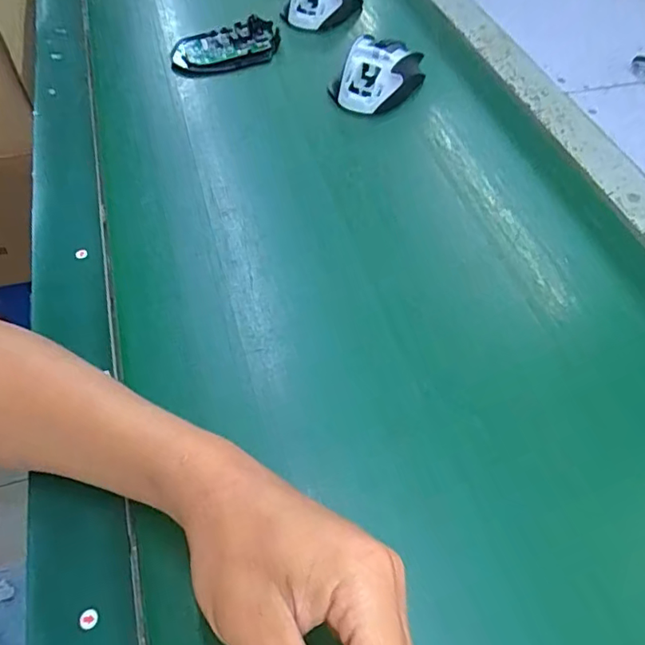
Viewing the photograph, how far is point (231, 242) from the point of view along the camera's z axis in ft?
1.26

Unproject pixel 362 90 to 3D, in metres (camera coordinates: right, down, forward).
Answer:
(0.038, -0.224, 0.492)

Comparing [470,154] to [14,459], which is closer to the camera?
[14,459]

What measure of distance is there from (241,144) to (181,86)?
4.08 inches

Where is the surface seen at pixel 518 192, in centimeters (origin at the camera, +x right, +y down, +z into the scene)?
(16.7, -11.0, 43.4)

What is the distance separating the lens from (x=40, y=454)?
24.5 centimetres

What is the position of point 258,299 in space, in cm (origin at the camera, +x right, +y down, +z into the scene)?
(-4.5, -1.6, 35.5)

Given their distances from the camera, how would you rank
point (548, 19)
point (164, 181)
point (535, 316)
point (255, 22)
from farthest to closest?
point (548, 19)
point (255, 22)
point (164, 181)
point (535, 316)

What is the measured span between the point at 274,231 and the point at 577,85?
381 millimetres

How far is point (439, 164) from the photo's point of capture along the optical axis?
443mm

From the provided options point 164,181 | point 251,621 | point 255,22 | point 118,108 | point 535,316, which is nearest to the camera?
point 251,621

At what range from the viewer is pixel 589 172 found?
0.45 metres

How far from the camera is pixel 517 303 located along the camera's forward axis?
0.36m

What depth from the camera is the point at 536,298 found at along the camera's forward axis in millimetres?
366

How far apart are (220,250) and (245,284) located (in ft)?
0.13

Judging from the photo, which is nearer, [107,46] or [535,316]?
[535,316]

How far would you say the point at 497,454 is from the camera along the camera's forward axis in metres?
0.37

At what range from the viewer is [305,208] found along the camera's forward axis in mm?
414

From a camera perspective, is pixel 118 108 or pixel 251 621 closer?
pixel 251 621

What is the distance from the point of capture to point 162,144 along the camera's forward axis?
0.45 m

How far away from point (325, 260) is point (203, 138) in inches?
6.86

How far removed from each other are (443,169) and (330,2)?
0.915ft

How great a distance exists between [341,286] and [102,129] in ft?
0.90
